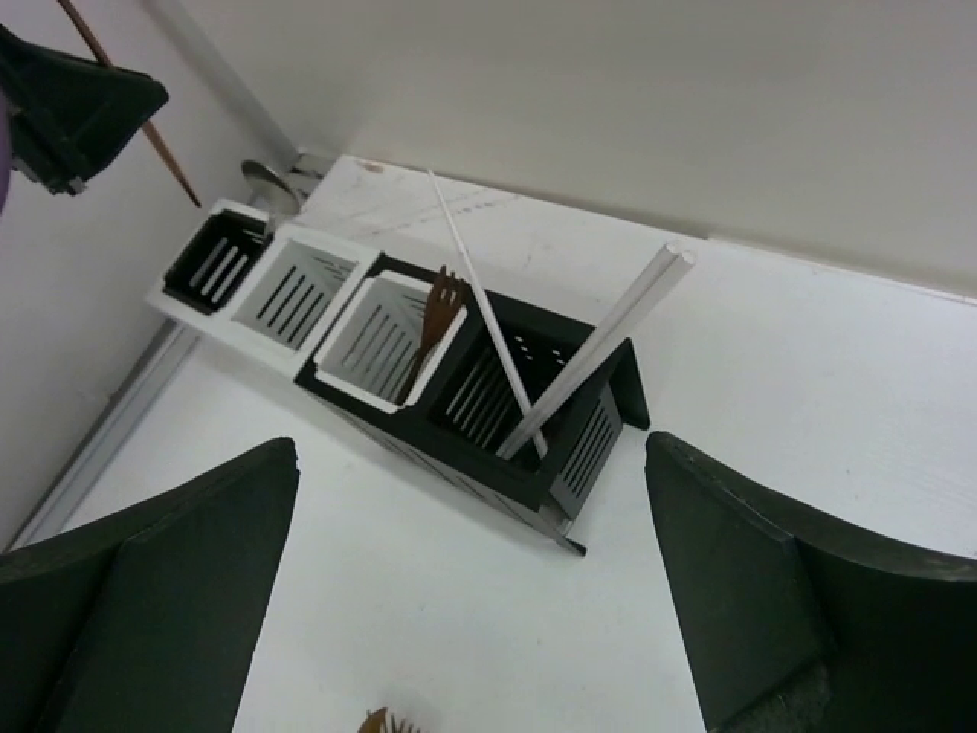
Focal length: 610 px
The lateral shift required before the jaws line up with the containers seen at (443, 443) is 0.021 m left.
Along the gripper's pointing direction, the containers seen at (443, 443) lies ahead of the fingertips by 0.103 m.
